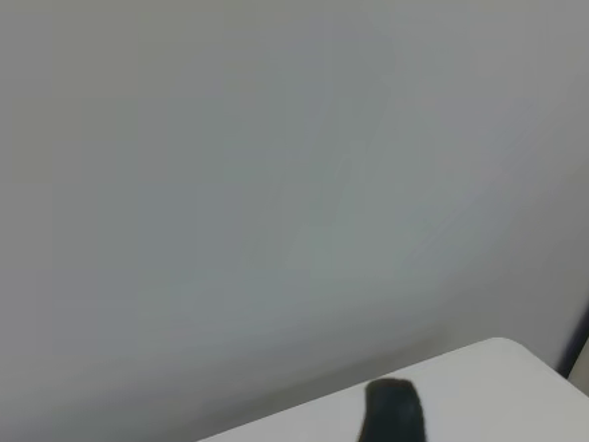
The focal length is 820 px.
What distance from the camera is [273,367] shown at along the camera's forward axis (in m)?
0.903

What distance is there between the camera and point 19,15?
0.548 metres

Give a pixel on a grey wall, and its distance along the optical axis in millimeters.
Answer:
[217,154], 703 millimeters

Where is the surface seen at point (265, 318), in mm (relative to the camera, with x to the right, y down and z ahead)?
(-30, 101, 851)

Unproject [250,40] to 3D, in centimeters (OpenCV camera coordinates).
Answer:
(-3.4, -14.4, 66.4)

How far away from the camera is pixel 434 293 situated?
102.8 centimetres

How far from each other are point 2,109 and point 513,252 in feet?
2.387

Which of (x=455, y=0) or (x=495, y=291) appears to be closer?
(x=455, y=0)

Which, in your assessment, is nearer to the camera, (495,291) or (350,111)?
(350,111)

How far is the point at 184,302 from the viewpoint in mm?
768

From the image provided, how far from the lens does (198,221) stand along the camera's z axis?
72.8 cm

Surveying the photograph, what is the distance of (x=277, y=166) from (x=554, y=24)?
1.189ft

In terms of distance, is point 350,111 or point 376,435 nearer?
point 376,435

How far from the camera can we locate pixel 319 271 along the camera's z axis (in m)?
0.865

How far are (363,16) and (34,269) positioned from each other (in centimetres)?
34.8

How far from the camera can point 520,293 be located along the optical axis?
45.92 inches

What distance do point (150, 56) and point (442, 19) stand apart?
11.92 inches

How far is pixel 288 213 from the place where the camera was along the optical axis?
2.597 ft
